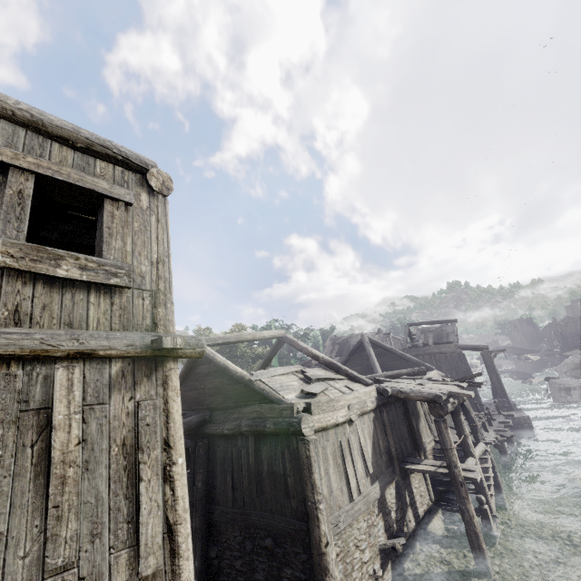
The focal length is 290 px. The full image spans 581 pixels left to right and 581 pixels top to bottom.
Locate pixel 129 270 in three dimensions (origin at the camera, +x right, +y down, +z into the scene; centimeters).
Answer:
(-203, -26, 366)

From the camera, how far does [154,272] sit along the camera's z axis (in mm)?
3959

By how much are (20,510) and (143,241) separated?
9.73 feet

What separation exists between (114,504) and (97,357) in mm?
1454

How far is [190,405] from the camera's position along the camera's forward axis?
12.0 meters

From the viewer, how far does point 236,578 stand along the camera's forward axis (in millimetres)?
8508

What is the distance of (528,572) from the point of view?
28.8 feet

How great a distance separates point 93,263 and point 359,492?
31.4 ft

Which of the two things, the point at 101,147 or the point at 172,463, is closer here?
the point at 172,463

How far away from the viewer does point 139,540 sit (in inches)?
113

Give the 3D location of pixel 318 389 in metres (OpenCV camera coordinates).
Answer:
(0.93, 3.35, 9.79)

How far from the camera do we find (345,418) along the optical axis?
9.52 m

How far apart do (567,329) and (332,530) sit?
91.9 metres

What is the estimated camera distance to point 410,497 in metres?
11.1

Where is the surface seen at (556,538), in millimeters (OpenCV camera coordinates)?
(8986, 8373, 9797)

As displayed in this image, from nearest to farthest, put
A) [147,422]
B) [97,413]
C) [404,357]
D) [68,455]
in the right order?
[68,455] < [97,413] < [147,422] < [404,357]

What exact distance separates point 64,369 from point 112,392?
515 mm

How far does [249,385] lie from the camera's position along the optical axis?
9664 millimetres

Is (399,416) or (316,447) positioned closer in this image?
(316,447)

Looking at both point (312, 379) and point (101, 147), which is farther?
point (312, 379)

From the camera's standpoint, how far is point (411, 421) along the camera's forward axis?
13070mm

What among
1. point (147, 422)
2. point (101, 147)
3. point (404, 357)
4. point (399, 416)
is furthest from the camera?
point (404, 357)

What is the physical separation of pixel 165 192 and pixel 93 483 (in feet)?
12.4
